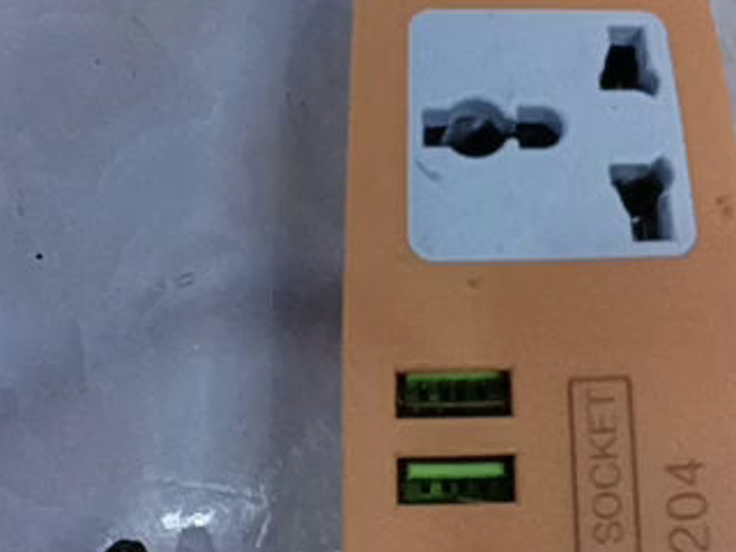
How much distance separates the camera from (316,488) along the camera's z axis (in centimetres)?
11.6

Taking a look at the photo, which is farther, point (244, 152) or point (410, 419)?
point (244, 152)

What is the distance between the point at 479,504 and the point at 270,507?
43mm

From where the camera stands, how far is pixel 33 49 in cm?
14.2

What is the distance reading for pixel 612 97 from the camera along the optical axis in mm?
94

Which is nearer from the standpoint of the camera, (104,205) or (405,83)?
(405,83)

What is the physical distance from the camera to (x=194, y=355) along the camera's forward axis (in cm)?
12.3

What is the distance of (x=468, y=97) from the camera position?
0.315 ft

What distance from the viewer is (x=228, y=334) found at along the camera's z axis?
123mm

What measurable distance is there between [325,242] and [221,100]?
3.2 cm

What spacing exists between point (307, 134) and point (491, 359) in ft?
0.195

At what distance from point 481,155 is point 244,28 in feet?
0.196

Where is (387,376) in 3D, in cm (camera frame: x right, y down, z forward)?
(0.2, 1.1, 8.7)

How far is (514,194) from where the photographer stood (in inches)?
3.62

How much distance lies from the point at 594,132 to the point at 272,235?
0.055 metres

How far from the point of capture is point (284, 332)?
12.3 centimetres

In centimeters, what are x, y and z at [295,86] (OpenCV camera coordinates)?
(-1.2, -3.2, 13.4)

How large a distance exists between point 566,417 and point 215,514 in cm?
5.8

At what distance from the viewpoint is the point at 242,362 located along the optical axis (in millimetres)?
122

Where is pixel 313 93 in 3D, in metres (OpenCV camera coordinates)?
(-0.009, -0.030, 0.133)

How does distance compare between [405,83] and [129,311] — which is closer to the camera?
[405,83]
